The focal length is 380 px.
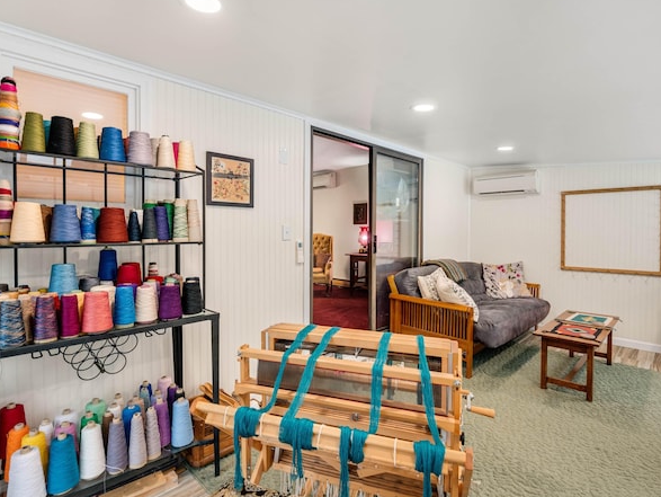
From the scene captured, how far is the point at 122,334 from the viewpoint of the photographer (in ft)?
5.44

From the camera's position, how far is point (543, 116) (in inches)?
115

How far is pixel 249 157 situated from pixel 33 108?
3.91 ft

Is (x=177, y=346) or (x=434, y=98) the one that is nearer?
(x=177, y=346)

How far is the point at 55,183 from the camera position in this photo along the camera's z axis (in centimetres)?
189

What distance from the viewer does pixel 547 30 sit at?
1.68 metres

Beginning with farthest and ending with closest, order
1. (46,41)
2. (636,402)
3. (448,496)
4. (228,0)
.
(636,402)
(46,41)
(228,0)
(448,496)

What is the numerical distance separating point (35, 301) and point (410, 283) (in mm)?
3109

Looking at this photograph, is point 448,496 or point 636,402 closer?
point 448,496

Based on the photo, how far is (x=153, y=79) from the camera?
2.18 m

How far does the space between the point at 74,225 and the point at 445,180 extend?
4261 mm

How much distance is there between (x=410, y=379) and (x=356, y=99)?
206 cm

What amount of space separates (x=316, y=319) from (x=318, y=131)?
278 cm

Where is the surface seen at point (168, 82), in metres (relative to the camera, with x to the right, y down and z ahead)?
(-0.95, -0.97, 2.24)

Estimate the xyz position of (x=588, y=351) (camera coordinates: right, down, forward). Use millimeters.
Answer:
(1960, 781, 2870)

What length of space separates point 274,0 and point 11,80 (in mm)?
1097

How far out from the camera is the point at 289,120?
292 centimetres

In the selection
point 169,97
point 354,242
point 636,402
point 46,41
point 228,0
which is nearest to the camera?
point 228,0

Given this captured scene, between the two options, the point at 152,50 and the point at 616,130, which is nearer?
the point at 152,50

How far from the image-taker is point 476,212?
5443 millimetres

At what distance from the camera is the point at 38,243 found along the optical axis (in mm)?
1568

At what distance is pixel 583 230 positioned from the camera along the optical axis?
182 inches

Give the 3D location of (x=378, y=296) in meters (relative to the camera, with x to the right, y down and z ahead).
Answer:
(0.52, 0.52, 4.06)
